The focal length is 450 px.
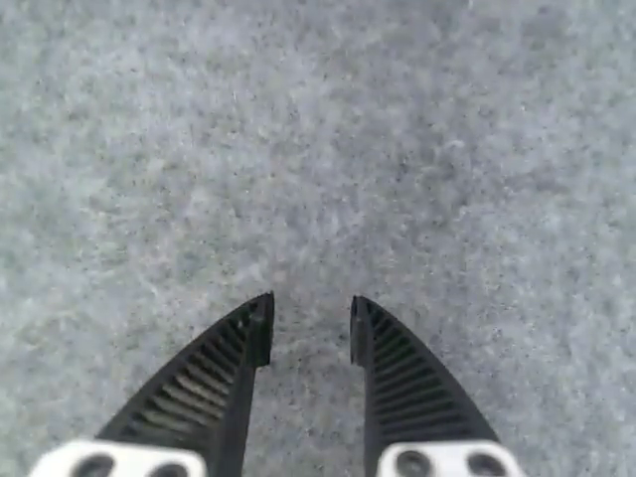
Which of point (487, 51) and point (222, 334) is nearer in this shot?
point (222, 334)

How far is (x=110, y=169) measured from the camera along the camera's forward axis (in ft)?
0.447

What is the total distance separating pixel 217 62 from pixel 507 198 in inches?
4.04

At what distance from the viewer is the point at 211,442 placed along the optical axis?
80 millimetres

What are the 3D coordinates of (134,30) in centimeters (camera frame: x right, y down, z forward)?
(-6.0, -6.5, 14.1)

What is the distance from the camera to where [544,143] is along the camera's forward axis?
149 mm

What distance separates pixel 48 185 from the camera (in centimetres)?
13.4

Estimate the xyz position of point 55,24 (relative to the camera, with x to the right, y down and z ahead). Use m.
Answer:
(-0.084, -0.067, 0.139)

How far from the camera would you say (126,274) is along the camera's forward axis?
0.134 metres

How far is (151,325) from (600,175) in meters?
0.152

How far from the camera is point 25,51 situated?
0.451 ft

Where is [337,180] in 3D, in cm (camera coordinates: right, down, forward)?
(0.3, -1.9, 14.2)

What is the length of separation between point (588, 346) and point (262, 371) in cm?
10.4

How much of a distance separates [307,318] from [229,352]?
3.8 centimetres

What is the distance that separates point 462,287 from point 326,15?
0.098 m

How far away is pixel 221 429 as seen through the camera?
82 millimetres

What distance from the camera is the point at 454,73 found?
14.8 cm

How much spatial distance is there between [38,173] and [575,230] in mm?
170

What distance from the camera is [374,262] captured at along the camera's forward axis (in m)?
0.140
